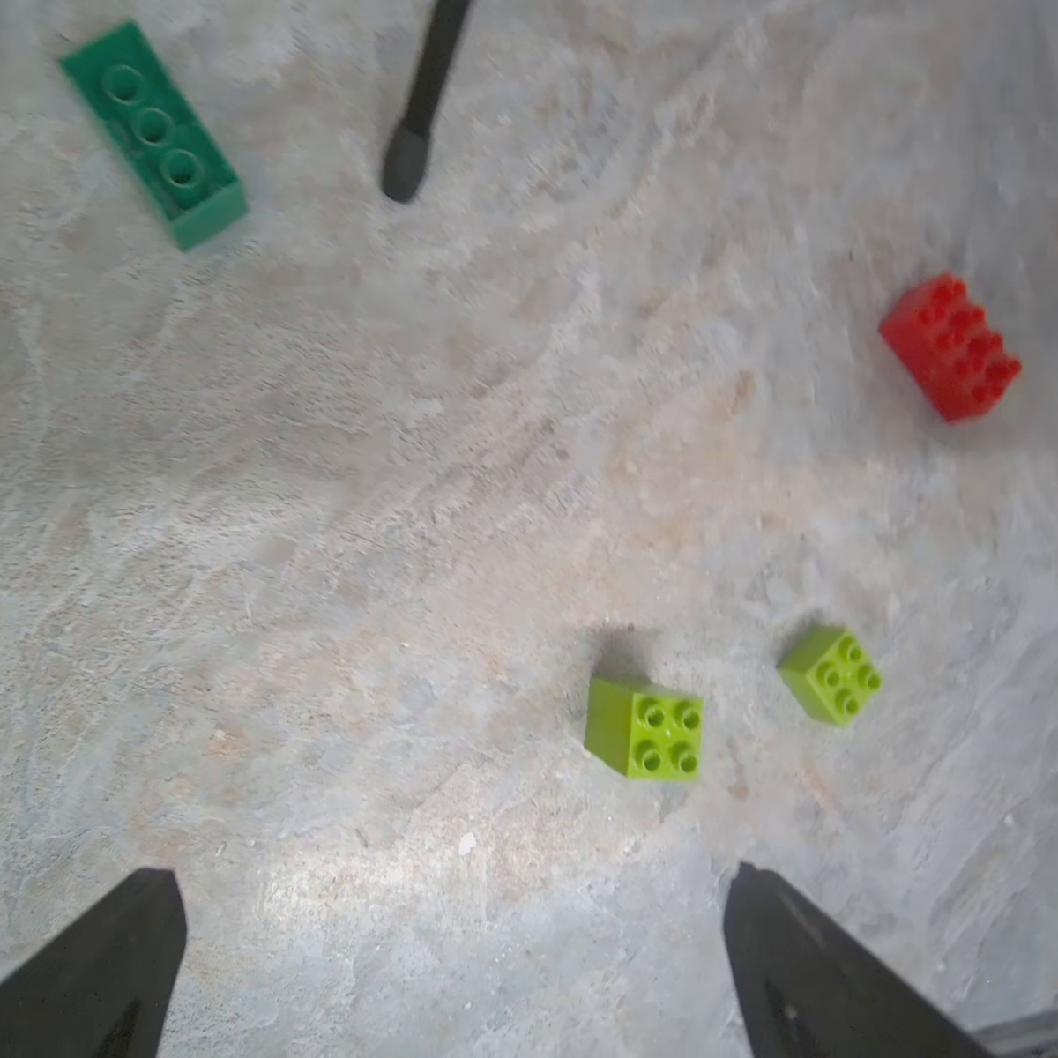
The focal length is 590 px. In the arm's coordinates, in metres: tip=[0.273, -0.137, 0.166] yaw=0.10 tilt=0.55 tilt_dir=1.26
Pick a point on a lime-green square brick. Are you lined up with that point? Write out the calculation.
Lime-green square brick: at (642, 721)
Going straight down, the gripper lands at: (372, 700)
Offset right in the picture ≈ 0.101 m
Offset up in the picture ≈ -0.006 m
Picture right, in the arm's axes = (cos(yaw), sin(yaw)) = (cos(0.10), sin(0.10)) = (0.995, 0.100)
Picture up, in the arm's axes = (-sin(yaw), cos(yaw)) = (-0.100, 0.995)
Move = offset right × picture right + offset up × picture up = 0.101 × (0.995, 0.100) + (-0.006) × (-0.100, 0.995) = (0.101, 0.004) m
Target = tip + move = (0.273, -0.137) + (0.101, 0.004) = (0.374, -0.133) m
Length of the move = √(0.101² + 0.004²) = 0.101 m
Lined up (within 0.02 m)? 0.101 ≥ 0.02, so no
